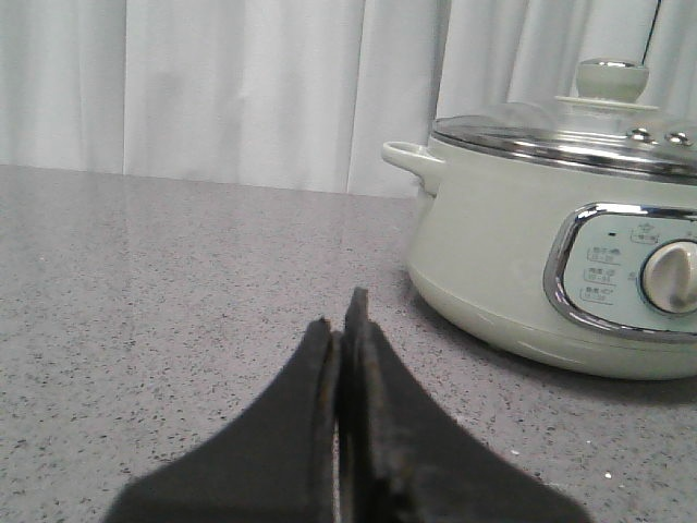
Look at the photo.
In this image, the depth of pixel (543, 355) is roughly 32.4 centimeters.
Pixel (194, 110) is at a depth of 72.9 centimeters.
The offset in depth of pixel (244, 84) relative to pixel (387, 287) is 27.5 centimeters.
Out of pixel (57, 317) and pixel (573, 423), the one further from the camera is pixel (57, 317).
Pixel (322, 381) appears at a camera distance of 9.7 centimeters.
